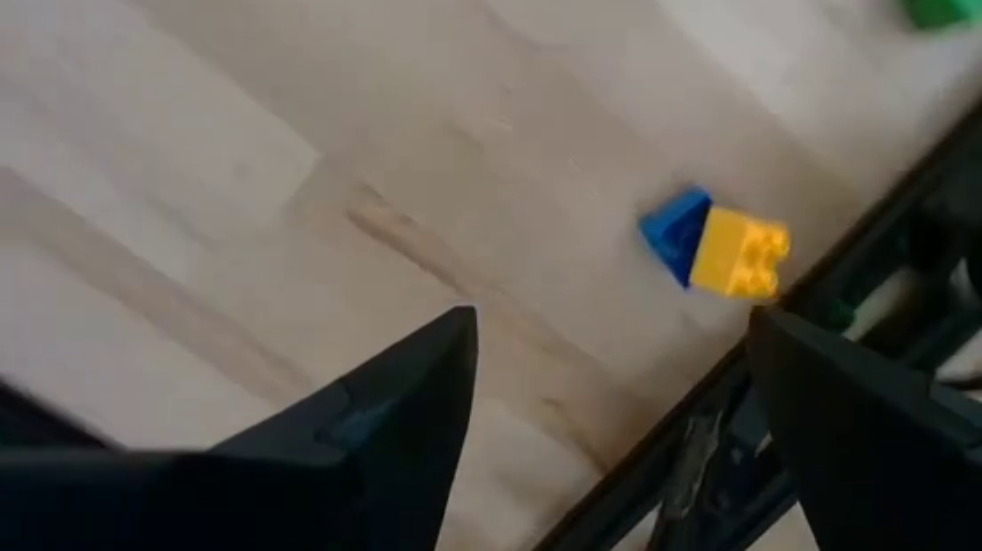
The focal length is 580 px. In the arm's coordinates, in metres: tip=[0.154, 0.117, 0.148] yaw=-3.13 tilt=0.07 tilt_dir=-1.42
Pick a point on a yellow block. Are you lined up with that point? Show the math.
Yellow block: pixel (744, 244)
Going straight down, the gripper lands at: (598, 175)
Error right in the image ≈ 0.056 m
Error up in the image ≈ -0.019 m
Image right, in the arm's axes = (cos(yaw), sin(yaw)) = (cos(-3.13), sin(-3.13)) = (-1.000, -0.012)
Image up, in the arm's axes = (-sin(yaw), cos(yaw)) = (0.012, -1.000)
Move = error right * image right + error up * image up = 0.056 * (-1.000, -0.012) + (-0.019) * (0.012, -1.000) = (-0.056, 0.018) m
Goal = tip + move = (0.154, 0.117) + (-0.056, 0.018) = (0.098, 0.135) m
Distance to move = sqrt((-0.056)^2 + 0.018^2) = 0.059 m
Lined up (within 0.02 m)? 0.059 >= 0.02, so no
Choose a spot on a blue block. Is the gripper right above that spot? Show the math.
Blue block: pixel (669, 224)
Going straight down, the gripper lands at: (598, 175)
Error right in the image ≈ 0.030 m
Error up in the image ≈ -0.017 m
Image right, in the arm's axes = (cos(yaw), sin(yaw)) = (cos(-3.13), sin(-3.13)) = (-1.000, -0.012)
Image up, in the arm's axes = (-sin(yaw), cos(yaw)) = (0.012, -1.000)
Move = error right * image right + error up * image up = 0.030 * (-1.000, -0.012) + (-0.017) * (0.012, -1.000) = (-0.030, 0.017) m
Goal = tip + move = (0.154, 0.117) + (-0.030, 0.017) = (0.124, 0.134) m
Distance to move = sqrt((-0.030)^2 + 0.017^2) = 0.034 m
Lined up (within 0.02 m)? 0.034 >= 0.02, so no
